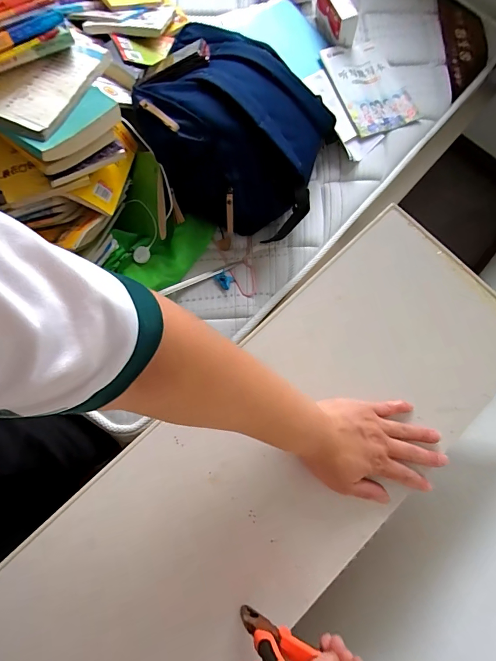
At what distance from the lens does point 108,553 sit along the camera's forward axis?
0.392 metres

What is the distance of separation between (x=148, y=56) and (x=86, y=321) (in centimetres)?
91.0

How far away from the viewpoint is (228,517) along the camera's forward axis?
39.6 centimetres

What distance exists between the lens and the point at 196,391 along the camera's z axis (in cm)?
24.9

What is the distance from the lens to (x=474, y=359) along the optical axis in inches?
17.71

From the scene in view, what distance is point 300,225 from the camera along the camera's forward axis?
82.8 cm

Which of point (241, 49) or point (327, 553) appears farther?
point (241, 49)

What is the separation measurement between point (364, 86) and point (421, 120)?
17.4cm

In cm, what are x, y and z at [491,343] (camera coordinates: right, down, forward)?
(30.7, 1.7, 45.1)

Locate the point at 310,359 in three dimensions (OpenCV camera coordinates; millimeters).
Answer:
(78, 37, 451)

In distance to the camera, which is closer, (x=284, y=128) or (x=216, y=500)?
(x=216, y=500)

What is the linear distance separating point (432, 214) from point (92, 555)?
1.171m

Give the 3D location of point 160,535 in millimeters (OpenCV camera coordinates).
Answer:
(-96, 226, 396)

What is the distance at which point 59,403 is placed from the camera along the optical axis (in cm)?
18.5

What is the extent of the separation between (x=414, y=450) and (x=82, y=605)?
1.309 feet

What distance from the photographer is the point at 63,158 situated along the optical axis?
0.594 m

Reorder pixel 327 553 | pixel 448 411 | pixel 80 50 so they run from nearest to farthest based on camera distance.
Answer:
pixel 327 553 < pixel 448 411 < pixel 80 50

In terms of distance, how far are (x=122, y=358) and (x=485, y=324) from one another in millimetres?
459

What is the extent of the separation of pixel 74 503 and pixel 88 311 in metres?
0.322

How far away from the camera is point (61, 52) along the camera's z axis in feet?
2.041

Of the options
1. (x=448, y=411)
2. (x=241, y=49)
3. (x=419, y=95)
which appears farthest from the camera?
(x=419, y=95)

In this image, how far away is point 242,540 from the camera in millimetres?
393

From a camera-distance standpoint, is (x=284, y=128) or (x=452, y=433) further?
(x=284, y=128)
